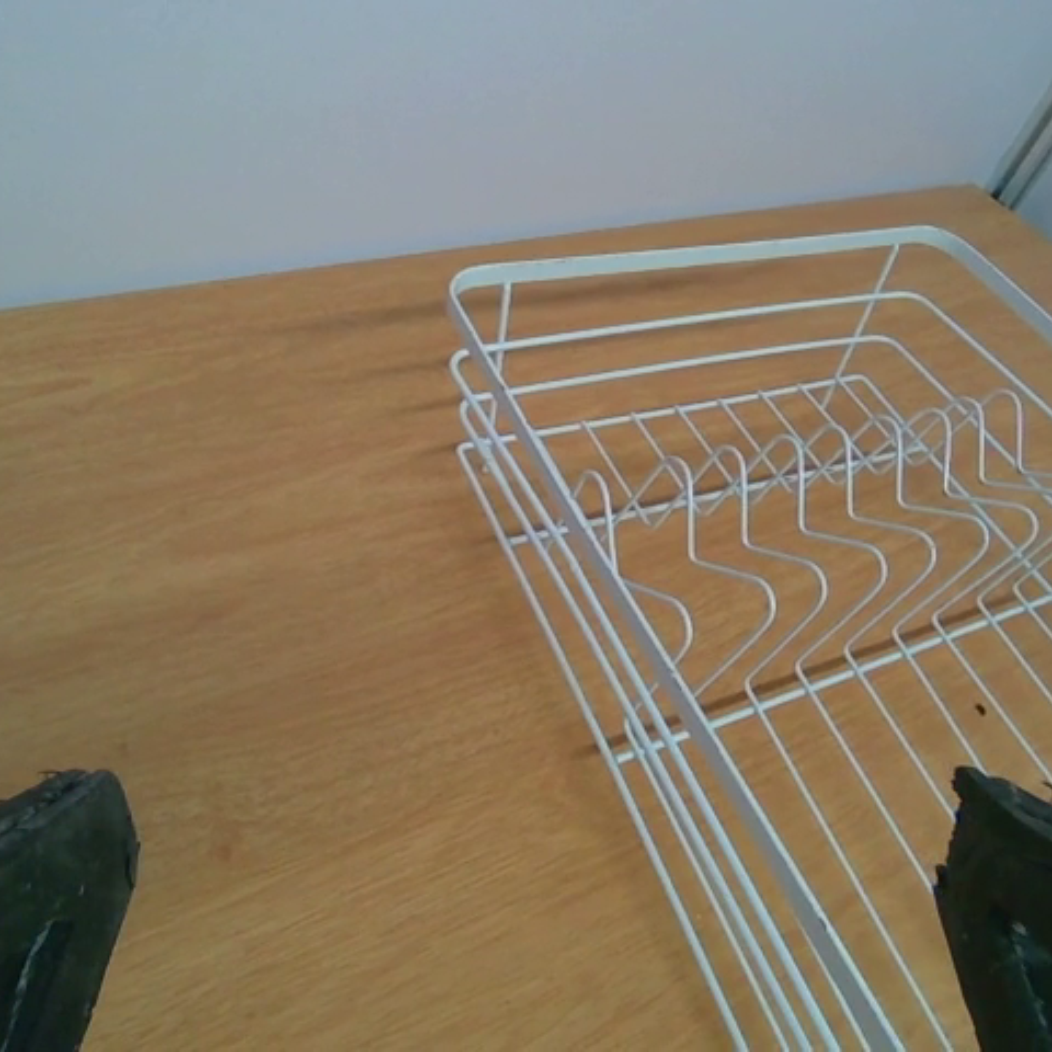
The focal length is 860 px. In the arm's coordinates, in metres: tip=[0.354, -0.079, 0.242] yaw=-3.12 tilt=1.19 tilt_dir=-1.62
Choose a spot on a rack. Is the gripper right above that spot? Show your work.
Rack: pixel (829, 568)
Where the gripper would land: below the picture
Offset right in the picture ≈ 0.202 m
Offset up in the picture ≈ 0.248 m
Picture right, in the arm's axes = (cos(yaw), sin(yaw)) = (cos(-3.12), sin(-3.12)) = (-1.000, -0.022)
Picture up, in the arm's axes = (-sin(yaw), cos(yaw)) = (0.022, -1.000)
Move = offset right * picture right + offset up * picture up = 0.202 * (-1.000, -0.022) + 0.248 * (0.022, -1.000) = (-0.197, -0.252) m
New position = tip + move = (0.354, -0.079) + (-0.197, -0.252) = (0.157, -0.331) m
Length of the move = sqrt((-0.197)^2 + (-0.252)^2) = 0.320 m
Lined up (within 0.02 m)? 0.320 >= 0.02, so no
